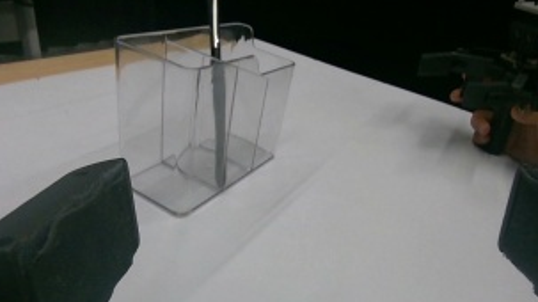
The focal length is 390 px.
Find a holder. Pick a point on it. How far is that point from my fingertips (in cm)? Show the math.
Where the fingertips would meet: at (308, 175), depth ≈ 10.8 cm
Holder: at (201, 112), depth ≈ 22.5 cm
Ahead = object depth - fingertip depth = 22.5 - 10.8 = 11.7 cm
Right of the fingertips ≈ -5.7 cm
Down from the fingertips ≈ -4.2 cm
Distance = √(ahead² + right² + down²) = √(11.7² + (-5.7)² + (-4.2)²) = 13.7 cm
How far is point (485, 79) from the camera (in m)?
0.438
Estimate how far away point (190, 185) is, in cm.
25.0
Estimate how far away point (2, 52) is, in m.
1.934
